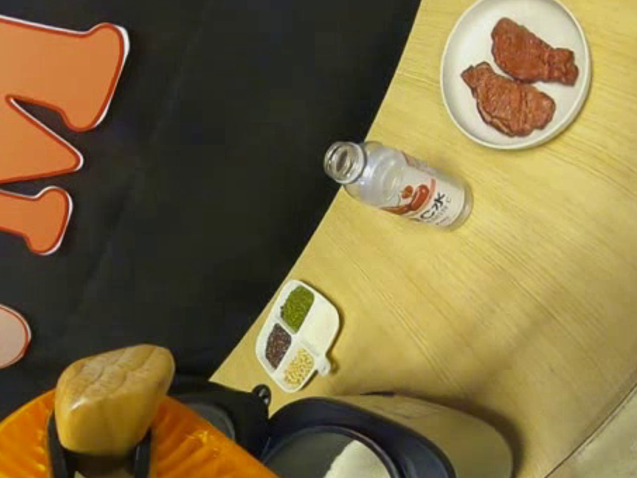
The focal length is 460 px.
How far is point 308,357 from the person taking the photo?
641mm

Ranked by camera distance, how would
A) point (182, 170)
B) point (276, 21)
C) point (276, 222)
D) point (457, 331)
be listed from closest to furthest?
point (457, 331) → point (276, 21) → point (182, 170) → point (276, 222)

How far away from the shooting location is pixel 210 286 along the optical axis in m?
0.733

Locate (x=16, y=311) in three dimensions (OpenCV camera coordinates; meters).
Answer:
(-0.468, 0.148, 0.601)

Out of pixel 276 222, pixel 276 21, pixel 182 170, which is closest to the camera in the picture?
pixel 276 21

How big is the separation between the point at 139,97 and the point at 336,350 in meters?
0.459

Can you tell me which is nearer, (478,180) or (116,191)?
(478,180)

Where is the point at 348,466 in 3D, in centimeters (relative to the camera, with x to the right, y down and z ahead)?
(5.7, 24.2, 39.5)

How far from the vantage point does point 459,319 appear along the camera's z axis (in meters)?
0.473

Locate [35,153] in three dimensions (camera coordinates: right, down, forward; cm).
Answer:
(-34.1, -11.8, 46.5)

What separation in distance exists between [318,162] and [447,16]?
311 millimetres

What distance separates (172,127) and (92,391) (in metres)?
0.510

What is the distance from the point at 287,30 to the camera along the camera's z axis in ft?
1.753

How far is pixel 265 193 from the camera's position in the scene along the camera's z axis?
0.663 meters

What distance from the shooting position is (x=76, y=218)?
547mm

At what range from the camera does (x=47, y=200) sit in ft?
1.673

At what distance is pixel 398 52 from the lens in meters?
0.628

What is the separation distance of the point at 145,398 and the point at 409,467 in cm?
26.9

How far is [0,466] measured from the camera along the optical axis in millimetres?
70

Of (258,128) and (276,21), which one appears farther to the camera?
(258,128)

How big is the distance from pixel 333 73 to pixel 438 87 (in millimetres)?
152

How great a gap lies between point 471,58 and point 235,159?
35.4cm

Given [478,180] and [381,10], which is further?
[381,10]
